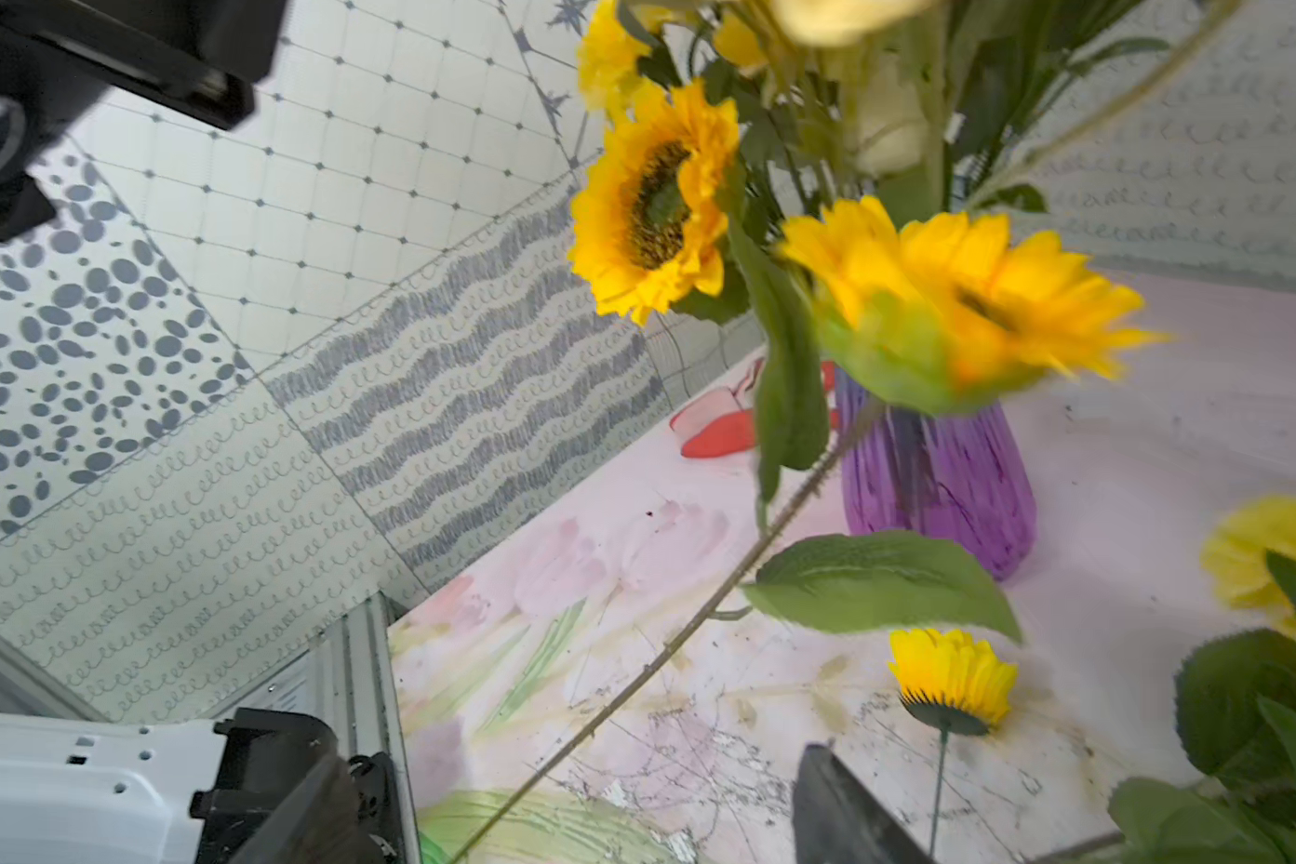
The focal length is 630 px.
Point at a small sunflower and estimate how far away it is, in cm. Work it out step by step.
Location: (651, 223)
Opposite edges: (639, 324), (663, 94)
Apparent size = sqrt((663 - 639)^2 + (324 - 94)^2) = 231 px
True size ≈ 8.7 cm
Distance = focal length * true size / apparent size = 630 * 8.7 / 231 = 23.7 cm
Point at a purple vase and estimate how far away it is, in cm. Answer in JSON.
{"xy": [937, 475], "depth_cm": 34.8}
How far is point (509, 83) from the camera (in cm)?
57.3
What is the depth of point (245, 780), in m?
0.35
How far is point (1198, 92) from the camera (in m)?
0.45
